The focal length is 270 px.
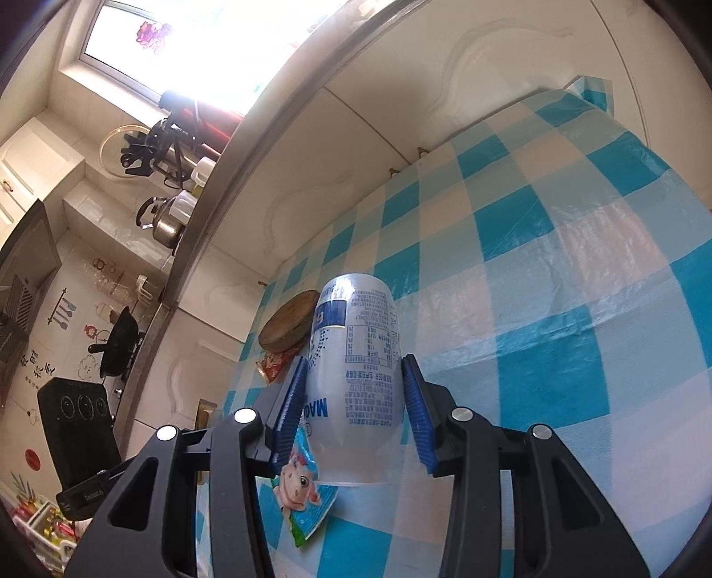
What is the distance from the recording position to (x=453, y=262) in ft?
0.635

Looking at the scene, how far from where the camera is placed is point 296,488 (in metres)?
0.160

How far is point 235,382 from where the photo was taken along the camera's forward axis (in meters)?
0.413

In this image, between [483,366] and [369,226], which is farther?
[369,226]

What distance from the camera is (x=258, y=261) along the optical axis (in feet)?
1.830

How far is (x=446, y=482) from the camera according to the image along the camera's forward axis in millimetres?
110

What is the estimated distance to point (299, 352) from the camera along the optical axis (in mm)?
293

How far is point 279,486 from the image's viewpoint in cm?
17.6

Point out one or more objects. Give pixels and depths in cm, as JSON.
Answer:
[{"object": "cartoon pig", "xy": [305, 488], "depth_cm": 15.4}, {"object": "blue label", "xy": [331, 314], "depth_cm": 11.8}, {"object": "wooden block", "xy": [289, 327], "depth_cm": 28.5}]

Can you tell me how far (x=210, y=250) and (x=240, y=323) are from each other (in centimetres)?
32.9

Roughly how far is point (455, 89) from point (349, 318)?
32.3cm

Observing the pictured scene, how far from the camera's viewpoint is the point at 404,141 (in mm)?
326

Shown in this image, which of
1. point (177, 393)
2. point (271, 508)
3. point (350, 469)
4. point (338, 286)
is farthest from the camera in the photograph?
point (177, 393)

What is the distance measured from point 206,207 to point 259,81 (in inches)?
24.16

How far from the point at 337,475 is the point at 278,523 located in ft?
0.554

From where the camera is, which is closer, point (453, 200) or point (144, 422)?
point (453, 200)

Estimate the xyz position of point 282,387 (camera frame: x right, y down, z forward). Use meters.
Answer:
(-0.028, 0.034, 0.095)

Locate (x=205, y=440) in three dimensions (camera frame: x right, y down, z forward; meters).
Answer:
(-0.048, 0.046, 0.068)
